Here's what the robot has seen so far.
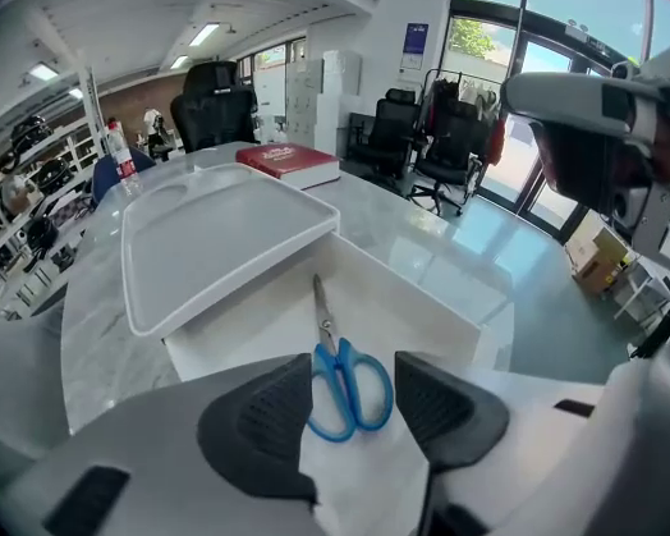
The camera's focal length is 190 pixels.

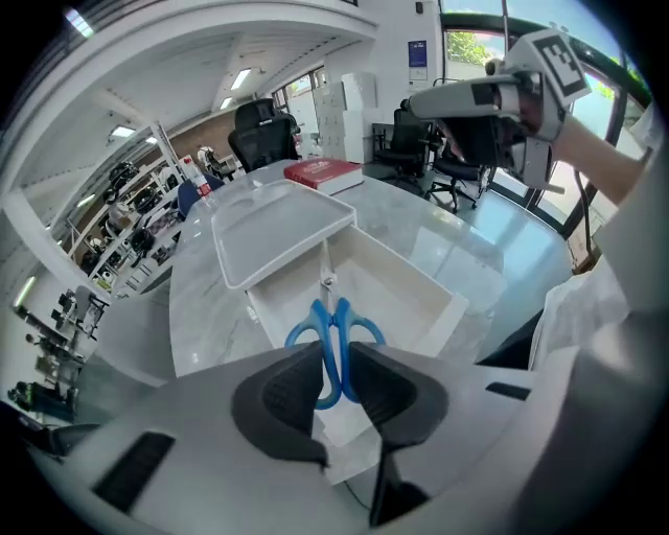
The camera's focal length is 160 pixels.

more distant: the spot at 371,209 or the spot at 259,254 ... spot at 371,209
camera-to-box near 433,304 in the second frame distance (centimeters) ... 16.7
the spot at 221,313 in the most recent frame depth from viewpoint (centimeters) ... 23.0
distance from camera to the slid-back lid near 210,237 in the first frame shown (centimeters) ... 16.1
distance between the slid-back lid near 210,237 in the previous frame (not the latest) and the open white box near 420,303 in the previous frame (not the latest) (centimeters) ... 19.5
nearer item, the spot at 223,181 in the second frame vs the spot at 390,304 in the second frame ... spot at 390,304 in the second frame
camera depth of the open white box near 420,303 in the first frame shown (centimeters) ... 15.5
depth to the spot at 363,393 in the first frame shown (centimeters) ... 14.2
